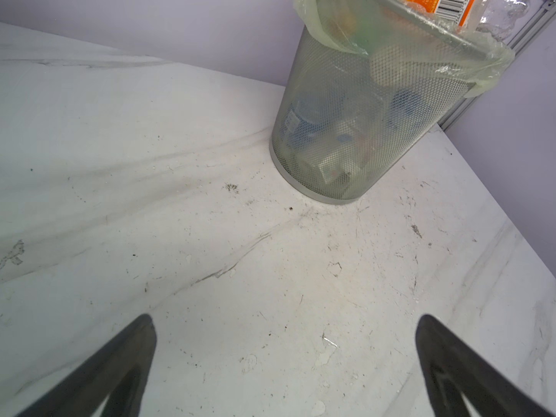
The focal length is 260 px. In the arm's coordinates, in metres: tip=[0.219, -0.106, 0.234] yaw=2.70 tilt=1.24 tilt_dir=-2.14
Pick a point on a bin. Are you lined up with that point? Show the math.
Bin: at (364, 116)
Spot straight below the gripper: (207, 403)
Offset right in the image ≈ 0.122 m
Offset up in the image ≈ 0.255 m
Image right, in the arm's axes = (cos(yaw), sin(yaw)) = (cos(2.70), sin(2.70)) = (-0.904, 0.427)
Image up, in the arm's axes = (-sin(yaw), cos(yaw)) = (-0.427, -0.904)
Move = offset right * image right + offset up * image up = 0.122 * (-0.904, 0.427) + 0.255 * (-0.427, -0.904) = (-0.219, -0.178) m
Target = tip + move = (0.219, -0.106) + (-0.219, -0.178) = (0.000, -0.284) m
Distance to move = sqrt((-0.219)^2 + (-0.178)^2) = 0.282 m
Lined up (within 0.02 m)? 0.282 >= 0.02, so no
